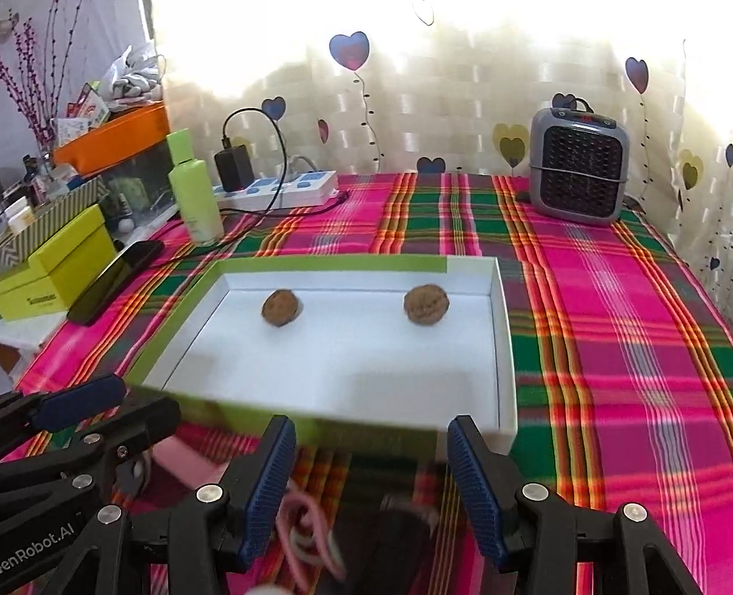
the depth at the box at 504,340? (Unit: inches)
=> About 7.8 inches from the camera.
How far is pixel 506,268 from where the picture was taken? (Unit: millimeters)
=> The depth is 299 millimeters.
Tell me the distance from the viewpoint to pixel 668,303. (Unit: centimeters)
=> Approximately 24.0 centimeters.
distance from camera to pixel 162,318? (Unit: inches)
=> 12.2 inches from the camera.
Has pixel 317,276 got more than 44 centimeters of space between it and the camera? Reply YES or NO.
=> NO
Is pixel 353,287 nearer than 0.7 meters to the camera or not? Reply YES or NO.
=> YES
